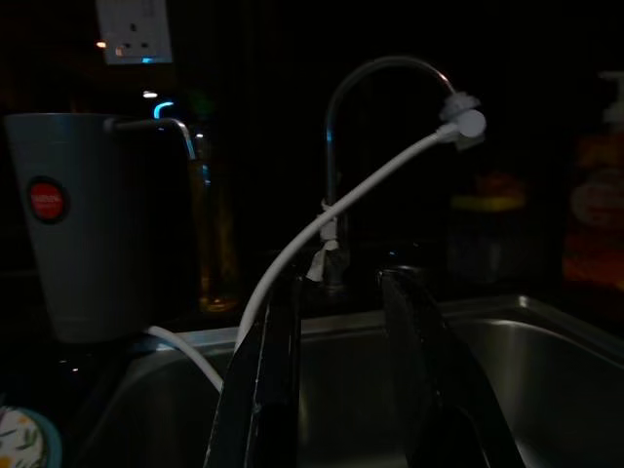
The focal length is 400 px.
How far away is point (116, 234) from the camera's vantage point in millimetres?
415

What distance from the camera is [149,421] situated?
39.0 centimetres

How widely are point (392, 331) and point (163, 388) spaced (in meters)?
0.393

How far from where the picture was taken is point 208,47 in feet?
1.699

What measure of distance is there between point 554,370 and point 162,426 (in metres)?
0.434

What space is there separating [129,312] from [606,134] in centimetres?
61.4

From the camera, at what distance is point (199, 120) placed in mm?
478

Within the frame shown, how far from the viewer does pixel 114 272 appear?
418mm

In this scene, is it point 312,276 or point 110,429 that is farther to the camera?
point 312,276

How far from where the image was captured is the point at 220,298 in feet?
1.642

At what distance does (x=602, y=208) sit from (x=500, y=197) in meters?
0.118

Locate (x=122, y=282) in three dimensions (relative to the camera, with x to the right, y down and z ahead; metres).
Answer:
(-0.205, 0.062, 0.424)

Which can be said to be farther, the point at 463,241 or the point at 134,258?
the point at 463,241

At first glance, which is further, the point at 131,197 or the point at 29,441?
the point at 131,197

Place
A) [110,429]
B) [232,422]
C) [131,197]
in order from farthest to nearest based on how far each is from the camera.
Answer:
[131,197] > [110,429] > [232,422]

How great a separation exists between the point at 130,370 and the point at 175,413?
0.067 meters

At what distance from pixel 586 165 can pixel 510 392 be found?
0.997 ft

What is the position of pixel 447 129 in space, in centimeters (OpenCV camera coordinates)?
(14.8, -10.5, 43.3)

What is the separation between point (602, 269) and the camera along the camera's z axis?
50.2cm

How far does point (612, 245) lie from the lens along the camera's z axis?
494 millimetres

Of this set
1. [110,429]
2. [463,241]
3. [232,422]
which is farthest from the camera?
[463,241]

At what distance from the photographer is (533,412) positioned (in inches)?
18.34

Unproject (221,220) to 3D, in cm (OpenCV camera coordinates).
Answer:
(-11.0, -0.5, 47.9)
